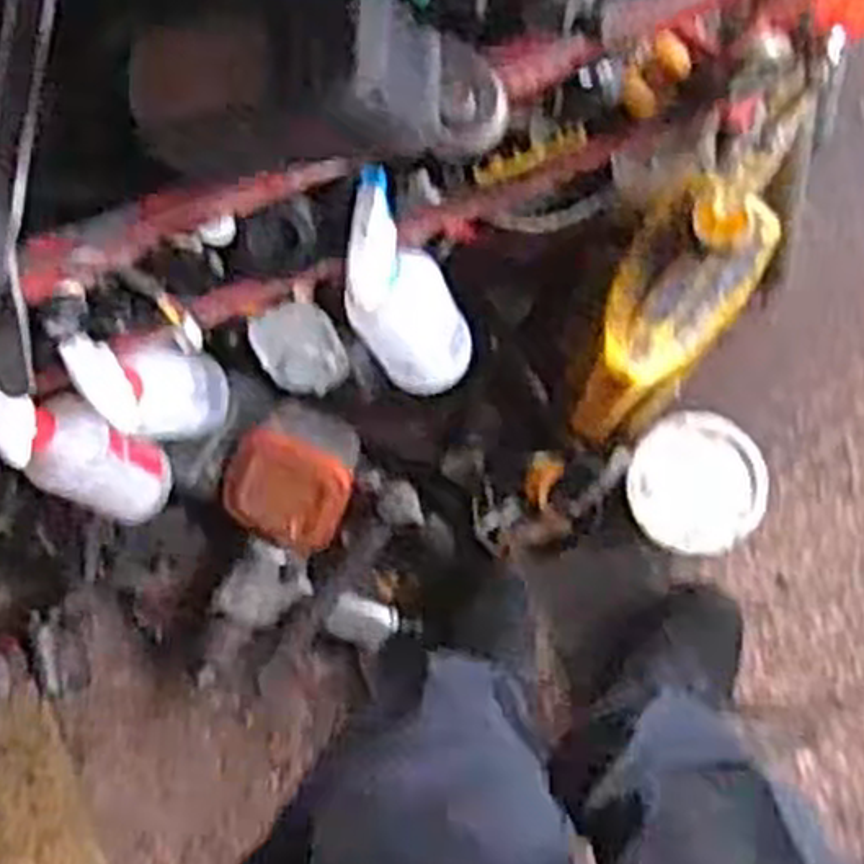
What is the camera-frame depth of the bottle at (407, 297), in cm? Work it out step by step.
Edges: (357, 187), (467, 377)
Actual size across the line of sight ~ 16.0 cm
Size in the image = sqrt((467 - 357)**2 + (377 - 187)**2) = 220 px
Focal length ~ 1240 px
Depth = focal length * actual size / size in the image = 1240 * 16.0 / 220 = 90.2 cm
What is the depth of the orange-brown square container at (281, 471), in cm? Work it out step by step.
Edges: (324, 413), (261, 543)
Actual size across the line of sight ~ 14.3 cm
Size in the image = sqrt((324 - 261)**2 + (543 - 413)**2) = 144 px
Depth = focal length * actual size / size in the image = 1240 * 14.3 / 144 = 123.1 cm
